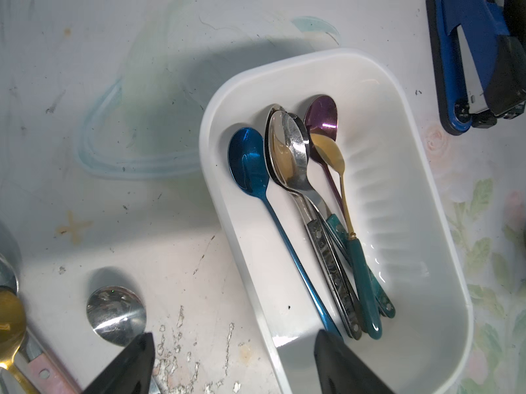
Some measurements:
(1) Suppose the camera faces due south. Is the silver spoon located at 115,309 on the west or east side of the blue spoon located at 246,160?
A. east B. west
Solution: A
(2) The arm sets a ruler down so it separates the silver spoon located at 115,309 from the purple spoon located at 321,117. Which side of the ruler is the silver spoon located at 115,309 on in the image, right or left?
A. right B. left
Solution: B
